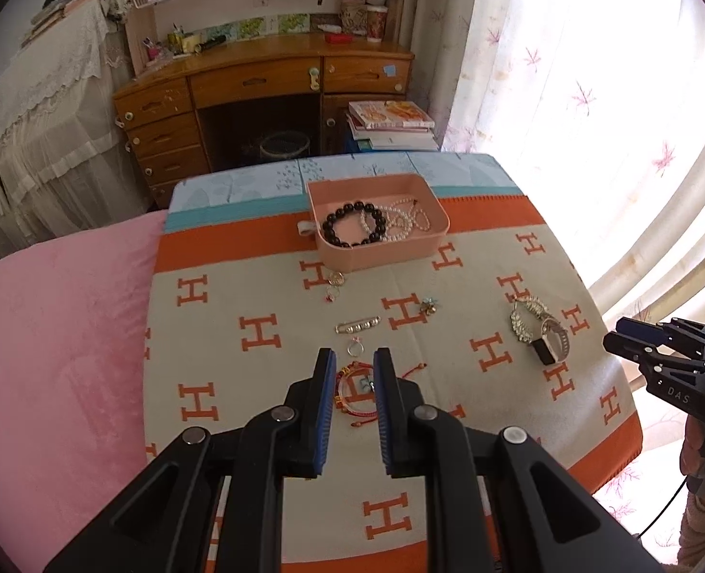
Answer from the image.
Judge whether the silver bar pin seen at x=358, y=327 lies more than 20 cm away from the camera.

Yep

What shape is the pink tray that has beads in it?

The pink tray is rectangular with rounded corners.

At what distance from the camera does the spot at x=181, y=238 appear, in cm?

39.9 cm

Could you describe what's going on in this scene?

Two dark gripper jaws reach over a table covered with a cream and orange cloth patterned with the letter H. Several pieces of jewelry are spread over the cloth, and a pink tray holds more beads. Behind it are a wooden desk with drawers and sheer curtains lit from outside.

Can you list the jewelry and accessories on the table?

Beaded bracelets, a red cord bracelet, a watch, a silver bar pin and small charms.

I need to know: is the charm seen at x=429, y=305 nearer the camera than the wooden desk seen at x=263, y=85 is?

Yep

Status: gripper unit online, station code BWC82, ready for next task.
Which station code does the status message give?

BWC82

